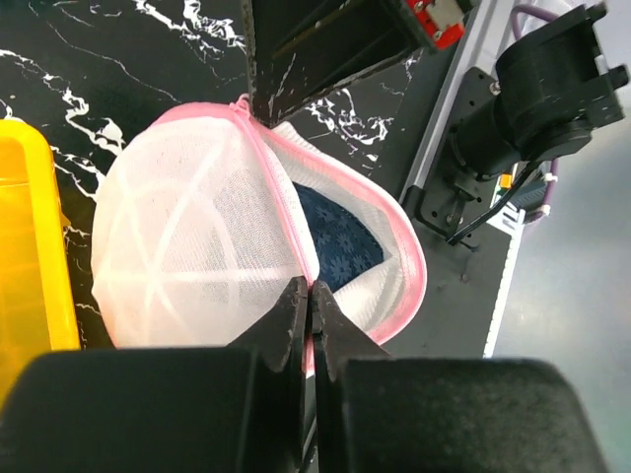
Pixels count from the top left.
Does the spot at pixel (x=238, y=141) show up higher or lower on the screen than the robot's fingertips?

higher

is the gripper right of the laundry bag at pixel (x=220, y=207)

yes

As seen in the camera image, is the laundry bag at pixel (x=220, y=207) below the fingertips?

no

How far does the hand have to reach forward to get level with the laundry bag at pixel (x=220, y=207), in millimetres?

32 mm

